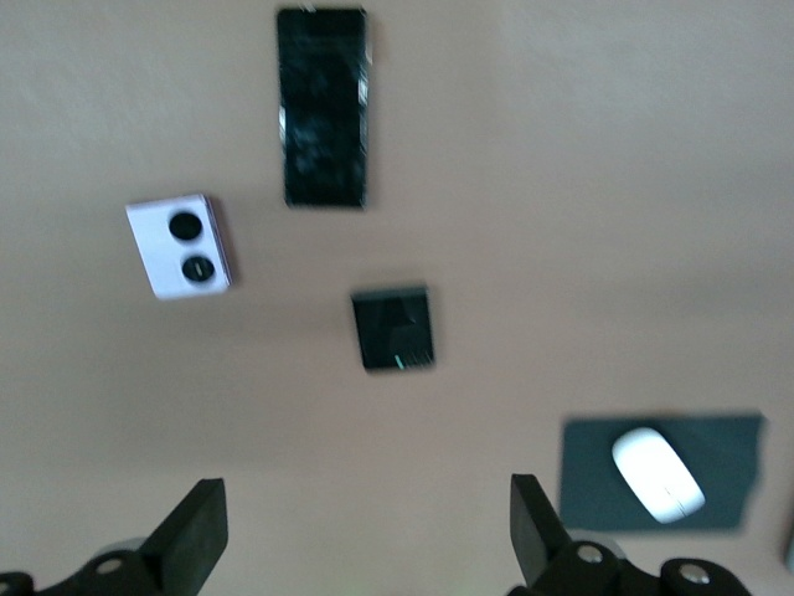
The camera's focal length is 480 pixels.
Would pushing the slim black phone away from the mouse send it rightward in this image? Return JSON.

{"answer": "no"}

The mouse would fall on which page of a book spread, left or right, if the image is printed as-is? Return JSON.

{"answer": "right"}

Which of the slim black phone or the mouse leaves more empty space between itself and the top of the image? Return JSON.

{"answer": "the mouse"}

